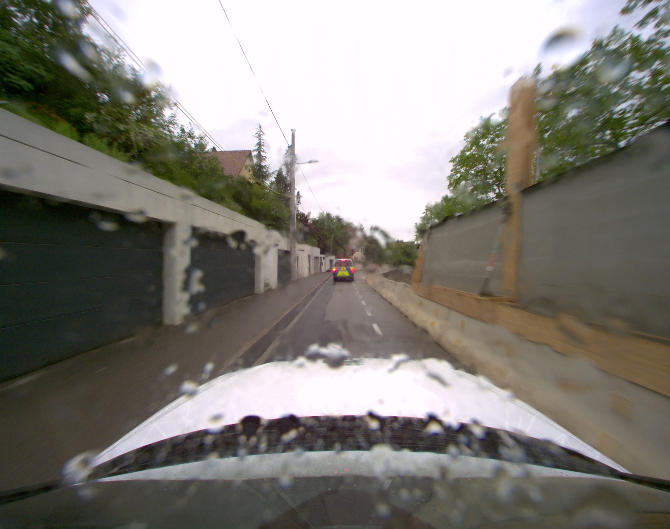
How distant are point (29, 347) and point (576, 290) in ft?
21.3

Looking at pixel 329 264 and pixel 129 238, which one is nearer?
pixel 129 238

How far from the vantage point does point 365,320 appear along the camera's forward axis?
6.62m

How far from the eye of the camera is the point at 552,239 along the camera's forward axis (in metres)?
2.95

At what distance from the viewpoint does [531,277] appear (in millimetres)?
3249

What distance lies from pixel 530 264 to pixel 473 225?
64.3 inches

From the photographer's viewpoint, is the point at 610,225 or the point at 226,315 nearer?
the point at 610,225

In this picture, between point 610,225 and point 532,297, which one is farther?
point 532,297

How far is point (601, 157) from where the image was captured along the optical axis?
2398 millimetres

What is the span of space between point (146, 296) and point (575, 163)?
704cm

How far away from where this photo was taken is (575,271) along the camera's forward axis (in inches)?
104

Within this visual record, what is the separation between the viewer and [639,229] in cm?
208

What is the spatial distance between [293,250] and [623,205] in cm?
1590

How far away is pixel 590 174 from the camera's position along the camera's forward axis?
2520 millimetres

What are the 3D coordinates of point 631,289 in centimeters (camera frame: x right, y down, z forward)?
(248, 22, 213)

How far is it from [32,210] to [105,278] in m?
1.42

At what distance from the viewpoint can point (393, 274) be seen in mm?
14832

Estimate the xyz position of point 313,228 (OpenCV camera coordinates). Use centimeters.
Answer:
(-405, -534, 3951)

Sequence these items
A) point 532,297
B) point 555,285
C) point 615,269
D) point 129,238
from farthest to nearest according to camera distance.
point 129,238, point 532,297, point 555,285, point 615,269

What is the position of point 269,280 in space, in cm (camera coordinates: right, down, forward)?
(-367, 90, 1314)

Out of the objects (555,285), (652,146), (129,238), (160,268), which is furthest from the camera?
(160,268)

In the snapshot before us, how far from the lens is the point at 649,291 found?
2007 mm

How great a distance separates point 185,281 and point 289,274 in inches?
529
